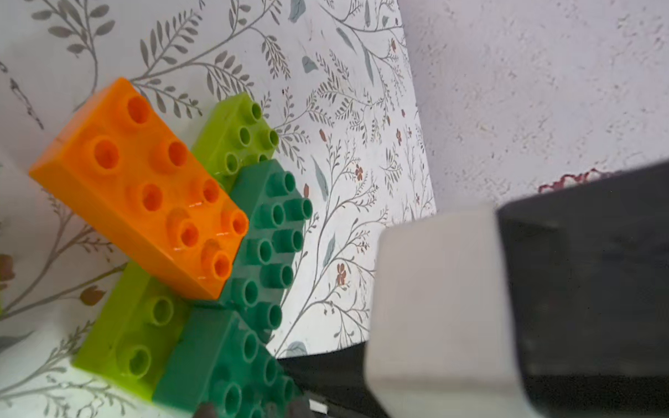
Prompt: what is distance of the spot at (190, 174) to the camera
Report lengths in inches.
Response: ~4.3 in

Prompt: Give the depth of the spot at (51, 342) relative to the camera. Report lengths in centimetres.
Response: ~9.6 cm

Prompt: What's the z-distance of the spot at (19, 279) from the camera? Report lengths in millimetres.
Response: ~90 mm

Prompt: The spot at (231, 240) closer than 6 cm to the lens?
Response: no

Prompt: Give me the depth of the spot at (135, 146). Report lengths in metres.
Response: ~0.092 m

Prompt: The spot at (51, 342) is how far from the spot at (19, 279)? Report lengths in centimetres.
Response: ~2.0 cm

